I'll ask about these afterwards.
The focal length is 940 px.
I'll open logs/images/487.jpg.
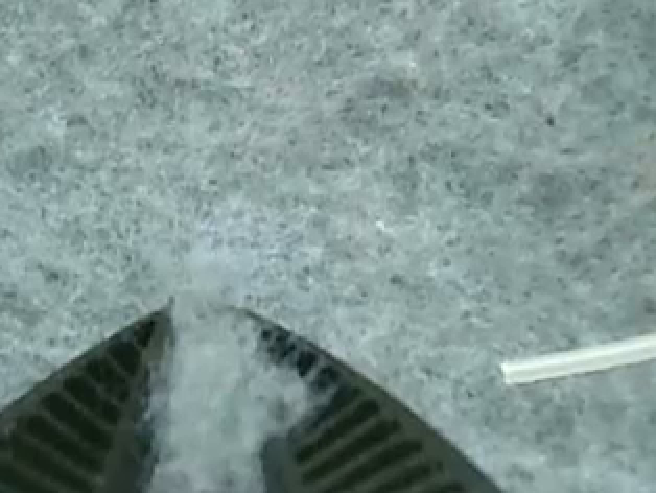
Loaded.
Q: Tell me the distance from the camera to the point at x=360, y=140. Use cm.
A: 13.5 centimetres
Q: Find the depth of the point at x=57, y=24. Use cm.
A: 13.2 centimetres
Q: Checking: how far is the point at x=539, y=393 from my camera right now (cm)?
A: 13.6 centimetres
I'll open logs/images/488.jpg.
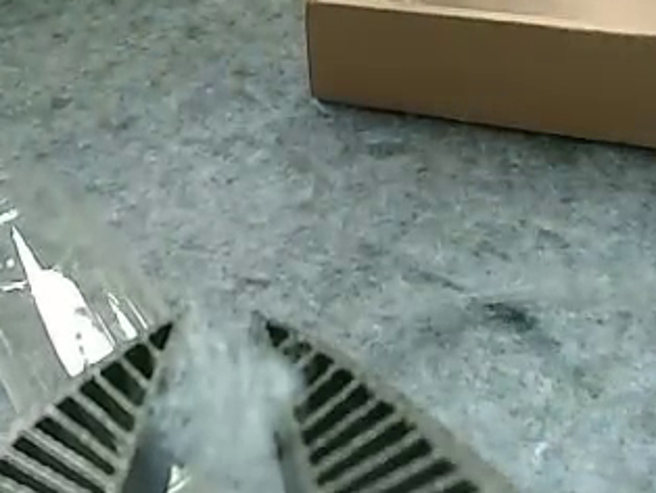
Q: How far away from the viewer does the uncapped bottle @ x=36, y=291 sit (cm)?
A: 25.9 centimetres
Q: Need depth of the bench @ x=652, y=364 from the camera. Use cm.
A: 24.3 centimetres
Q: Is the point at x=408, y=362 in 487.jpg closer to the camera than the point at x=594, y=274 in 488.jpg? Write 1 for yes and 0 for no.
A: 1
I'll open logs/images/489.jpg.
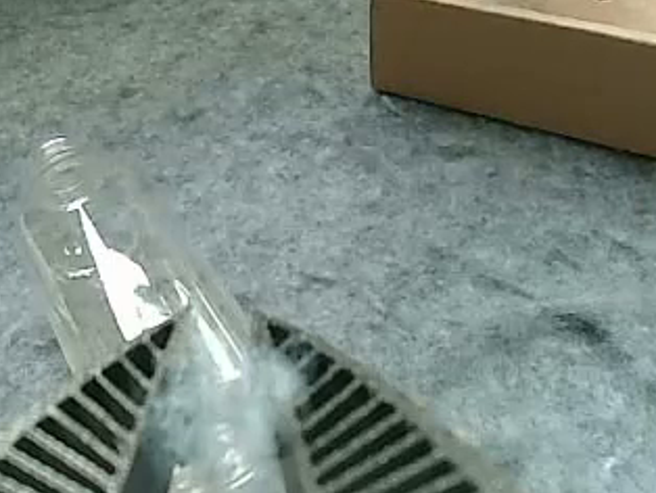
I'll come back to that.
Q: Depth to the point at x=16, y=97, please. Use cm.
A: 31.8 centimetres
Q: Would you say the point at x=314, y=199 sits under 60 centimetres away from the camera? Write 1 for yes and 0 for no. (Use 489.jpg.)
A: 1
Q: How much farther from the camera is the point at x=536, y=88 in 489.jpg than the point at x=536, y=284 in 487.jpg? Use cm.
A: 15.3 centimetres
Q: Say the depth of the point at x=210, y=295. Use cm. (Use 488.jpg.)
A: 25.9 centimetres
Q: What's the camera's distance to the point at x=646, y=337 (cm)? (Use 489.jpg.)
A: 24.9 centimetres
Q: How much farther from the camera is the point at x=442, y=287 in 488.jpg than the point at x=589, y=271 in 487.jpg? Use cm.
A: 12.3 centimetres
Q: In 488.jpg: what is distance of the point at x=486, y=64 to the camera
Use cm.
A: 28.3 centimetres
